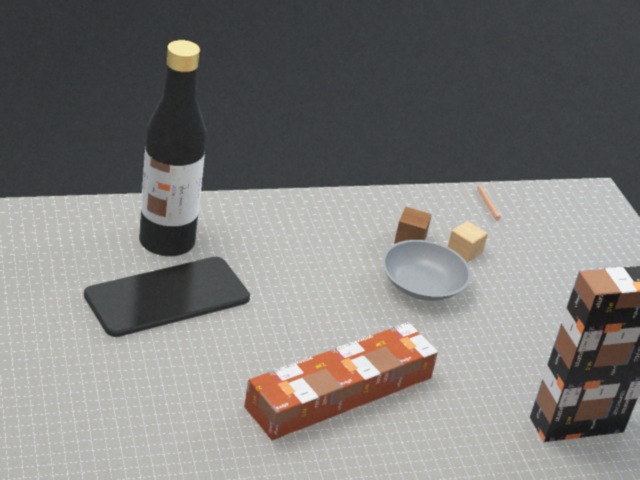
Question: Distance between the phone @ (165, 296) and the point at (435, 300) please
Tell me briefly.
Answer: About 0.28 m, straight-line.

Question: Camera-wise, the phone @ (165, 296) or the point at (150, 63), which is closer? Tell me briefly.
Answer: The phone @ (165, 296) is the nearer one.

Question: Which is farther out, the point at (307, 150) or the point at (435, 300)? Tell me briefly.
Answer: That would be the point at (307, 150).

Question: the camera and the bottle @ (174, 159) more than 0.8 m apart?
Answer: yes

Question: Report the depth value at the point at (486, 344). Tell me briefly.
Answer: The camera is 1.29 m from the point at (486, 344).

Question: what is distance of the point at (4, 211) to the camera
Tell me briefly.
Answer: About 1.35 m from the camera.

